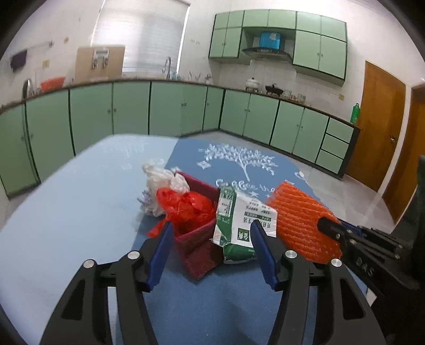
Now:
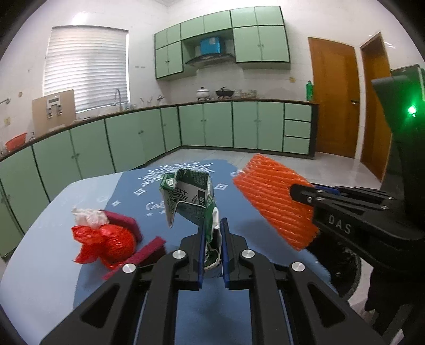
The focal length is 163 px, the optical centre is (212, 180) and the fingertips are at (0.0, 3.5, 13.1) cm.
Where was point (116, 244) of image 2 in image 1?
[205, 221]
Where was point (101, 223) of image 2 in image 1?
[184, 190]
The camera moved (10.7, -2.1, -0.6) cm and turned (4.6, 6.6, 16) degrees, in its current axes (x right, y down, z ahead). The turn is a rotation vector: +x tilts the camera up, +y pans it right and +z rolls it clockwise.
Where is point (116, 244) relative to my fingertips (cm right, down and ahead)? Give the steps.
Match in image 1: (205, 221)
Lens distortion: too large to triangulate
Depth by eye ~ 16.5 cm
Right of the camera ~ -11.9 cm
Down from the camera ~ 8.0 cm
Offset = (right, down, depth) - fingertips = (-11.9, 8.0, 16.5) - (0.0, 3.5, 13.1) = (-11.9, 4.5, 3.4) cm
Between the fingers? no
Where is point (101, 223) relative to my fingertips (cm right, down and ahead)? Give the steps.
Match in image 1: (184, 190)
Lens distortion: too large to triangulate
Depth by eye ~ 17.9 cm
Right of the camera ~ -15.1 cm
Down from the camera ~ 5.8 cm
Offset = (right, down, depth) - fingertips = (-15.1, 5.8, 17.9) - (0.0, 3.5, 13.1) = (-15.1, 2.3, 4.8) cm
Between the fingers? no
